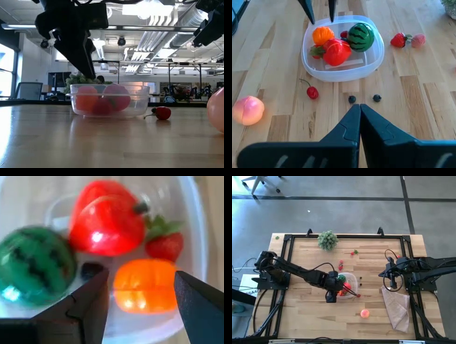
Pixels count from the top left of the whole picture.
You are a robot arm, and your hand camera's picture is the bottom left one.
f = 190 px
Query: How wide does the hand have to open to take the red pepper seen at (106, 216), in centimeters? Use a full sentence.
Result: The red pepper seen at (106, 216) is roughly 5.6 cm across.
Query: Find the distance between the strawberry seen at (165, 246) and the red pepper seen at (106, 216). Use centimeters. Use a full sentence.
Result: The distance of the strawberry seen at (165, 246) from the red pepper seen at (106, 216) is about 5.7 cm.
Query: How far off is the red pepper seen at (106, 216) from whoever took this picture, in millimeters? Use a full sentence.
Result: Seen from the camera, the red pepper seen at (106, 216) lies at a depth of 132 mm.
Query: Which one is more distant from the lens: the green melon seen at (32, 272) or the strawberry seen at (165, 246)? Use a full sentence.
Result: Between the green melon seen at (32, 272) and the strawberry seen at (165, 246), the greater distance from the camera belongs to the strawberry.
